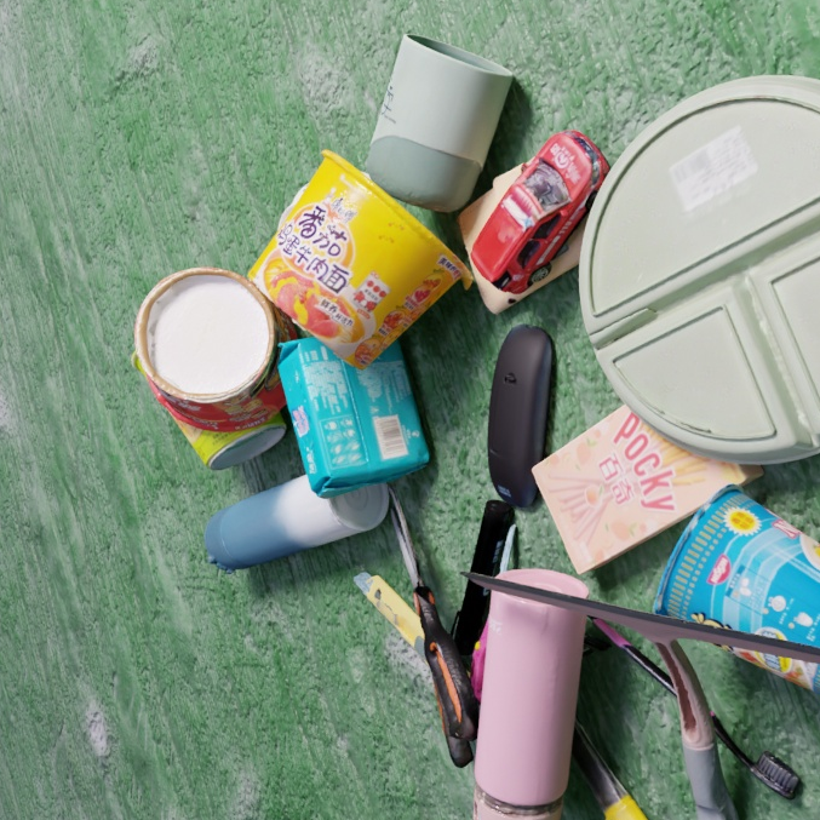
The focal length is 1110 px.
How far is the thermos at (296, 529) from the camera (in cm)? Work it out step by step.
Edge pixels: (204, 544), (388, 488)
Physical size across the line of sight ≈ 17.1 cm
Size in pixels = sqrt((388 - 204)^2 + (544 - 488)^2) = 192 px
Depth = focal length * physical size / size in pixels = 1110 * 17.1 / 192 = 98.9 cm
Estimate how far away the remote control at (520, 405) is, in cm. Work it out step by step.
Edge pixels: (528, 325), (510, 504)
Physical size across the line of sight ≈ 13.2 cm
Size in pixels = sqrt((528 - 510)^2 + (504 - 325)^2) = 180 px
Depth = focal length * physical size / size in pixels = 1110 * 13.2 / 180 = 81.4 cm
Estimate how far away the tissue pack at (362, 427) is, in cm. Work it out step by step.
Edge pixels: (309, 337), (350, 491)
Physical size across the line of sight ≈ 12.7 cm
Size in pixels = sqrt((350 - 309)^2 + (491 - 337)^2) = 159 px
Depth = focal length * physical size / size in pixels = 1110 * 12.7 / 159 = 88.7 cm
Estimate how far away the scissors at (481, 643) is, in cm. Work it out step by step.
Edge pixels: (513, 524), (475, 696)
Physical size across the line of sight ≈ 13.1 cm
Size in pixels = sqrt((513 - 475)^2 + (696 - 524)^2) = 176 px
Depth = focal length * physical size / size in pixels = 1110 * 13.1 / 176 = 82.6 cm
